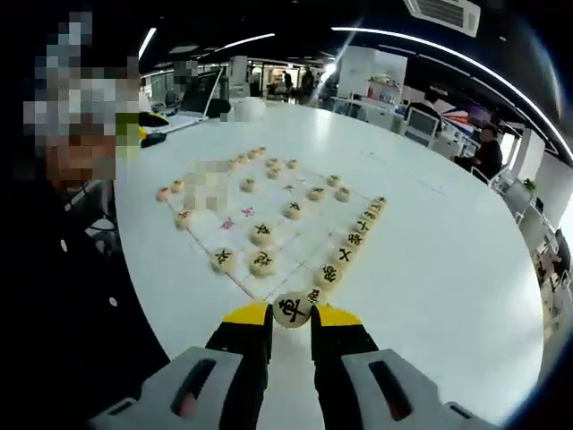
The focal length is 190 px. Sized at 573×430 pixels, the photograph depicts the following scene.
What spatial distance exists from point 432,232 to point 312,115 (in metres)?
0.841

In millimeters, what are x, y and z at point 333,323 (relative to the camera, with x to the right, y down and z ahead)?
(21, 53, 81)

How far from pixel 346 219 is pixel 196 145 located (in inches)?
17.09

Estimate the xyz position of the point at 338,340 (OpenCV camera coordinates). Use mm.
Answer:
(21, 54, 67)

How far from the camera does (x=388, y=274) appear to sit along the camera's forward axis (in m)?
0.191

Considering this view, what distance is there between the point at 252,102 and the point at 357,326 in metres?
0.822

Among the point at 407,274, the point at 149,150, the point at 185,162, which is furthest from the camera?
the point at 149,150

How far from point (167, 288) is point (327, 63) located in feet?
18.202

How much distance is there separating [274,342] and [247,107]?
2.611ft

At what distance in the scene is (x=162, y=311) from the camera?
0.133 meters

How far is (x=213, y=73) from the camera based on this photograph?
60.4 cm

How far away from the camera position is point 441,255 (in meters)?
0.215

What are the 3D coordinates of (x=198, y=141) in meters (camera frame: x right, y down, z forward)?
(-0.273, -0.221, 0.477)

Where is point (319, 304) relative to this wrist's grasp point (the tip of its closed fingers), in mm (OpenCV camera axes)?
(13, 22, 26)

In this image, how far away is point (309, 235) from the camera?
231 millimetres

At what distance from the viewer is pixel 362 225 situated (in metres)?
0.236

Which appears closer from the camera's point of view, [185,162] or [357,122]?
[185,162]

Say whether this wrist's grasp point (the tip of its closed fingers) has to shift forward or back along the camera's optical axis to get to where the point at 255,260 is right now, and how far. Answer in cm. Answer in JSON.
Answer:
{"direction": "forward", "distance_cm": 5.5}

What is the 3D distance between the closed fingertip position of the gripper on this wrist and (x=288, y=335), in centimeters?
4.8

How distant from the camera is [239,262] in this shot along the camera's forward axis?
7.51 inches

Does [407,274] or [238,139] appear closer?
[407,274]

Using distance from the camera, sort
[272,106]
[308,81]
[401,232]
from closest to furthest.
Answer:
1. [401,232]
2. [272,106]
3. [308,81]

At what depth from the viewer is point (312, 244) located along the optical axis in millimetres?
220

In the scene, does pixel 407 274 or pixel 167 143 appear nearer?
pixel 407 274

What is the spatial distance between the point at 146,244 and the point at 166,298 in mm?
90

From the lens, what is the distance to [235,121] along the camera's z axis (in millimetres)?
668

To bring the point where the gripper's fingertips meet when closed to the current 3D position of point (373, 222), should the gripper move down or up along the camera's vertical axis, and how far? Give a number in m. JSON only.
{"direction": "up", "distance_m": 0.046}
